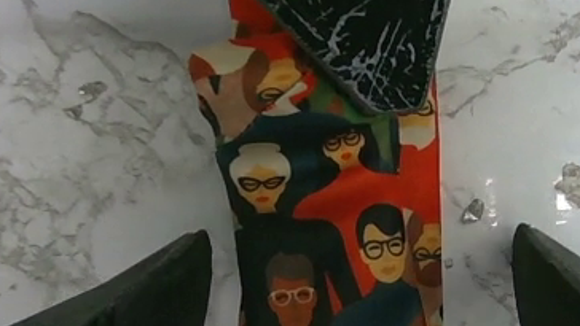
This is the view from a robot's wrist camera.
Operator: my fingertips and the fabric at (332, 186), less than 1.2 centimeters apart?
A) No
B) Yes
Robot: A
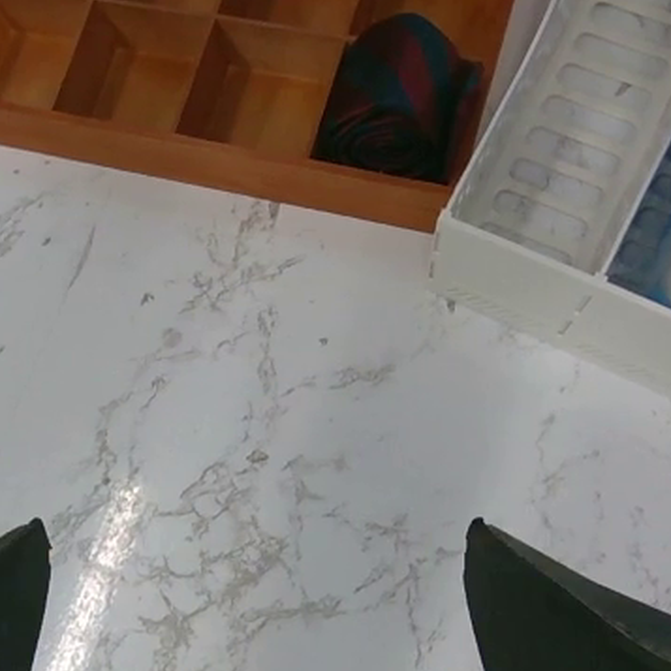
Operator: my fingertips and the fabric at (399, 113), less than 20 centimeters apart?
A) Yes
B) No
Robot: B
